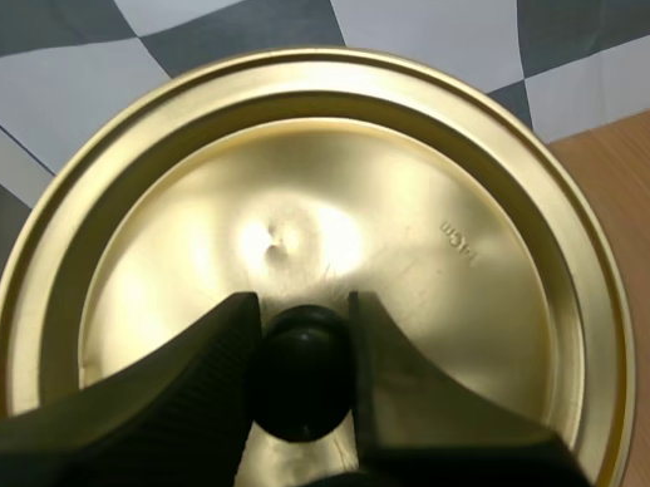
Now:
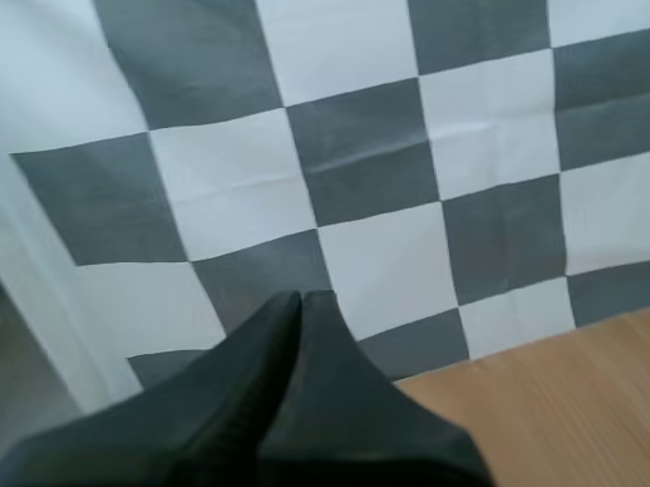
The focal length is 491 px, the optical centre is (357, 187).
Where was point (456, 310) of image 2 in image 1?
[520, 84]
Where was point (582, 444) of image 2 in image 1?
out of view
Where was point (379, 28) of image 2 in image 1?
out of view
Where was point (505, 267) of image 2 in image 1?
[595, 18]
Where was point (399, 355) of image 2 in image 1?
hidden
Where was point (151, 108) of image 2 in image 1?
out of view
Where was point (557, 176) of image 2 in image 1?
out of view
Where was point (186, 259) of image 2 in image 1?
[132, 33]
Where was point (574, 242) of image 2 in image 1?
out of view
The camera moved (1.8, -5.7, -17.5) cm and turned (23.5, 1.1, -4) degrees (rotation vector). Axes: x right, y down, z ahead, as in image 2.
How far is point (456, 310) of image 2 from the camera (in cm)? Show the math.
In image 1: (520, 84)
Lens distortion: small
With the camera's turn undone = (520, 84) rotated by (-23.5, -1.1, 4) degrees = (510, 300)
Shift in x = 510 − 456 = 54 px
Pixels from centre = 510 − 357 = 153 px
Depth = (focal length × move right − pixels from centre × move ahead) ÷ shift = (491 × 1.8 − 153 × (-17.5)) ÷ 54 = (883.8 − (-2677.5)) ÷ 54 = 3561.3 ÷ 54 = 66.0 cm
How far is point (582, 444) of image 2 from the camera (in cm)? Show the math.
In image 1: out of view, so can't triangulate
Estimated depth ≈ 53.3 cm
